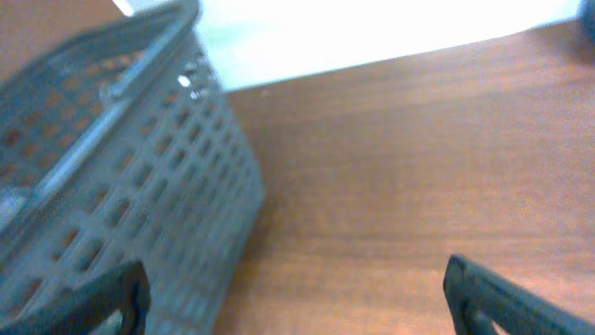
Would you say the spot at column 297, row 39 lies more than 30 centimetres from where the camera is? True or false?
true
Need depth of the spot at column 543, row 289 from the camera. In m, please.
0.286 metres
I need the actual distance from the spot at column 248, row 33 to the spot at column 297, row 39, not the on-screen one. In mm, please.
107 millimetres
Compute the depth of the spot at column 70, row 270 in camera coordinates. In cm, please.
20.1 centimetres
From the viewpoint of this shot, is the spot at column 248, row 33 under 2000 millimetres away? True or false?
true
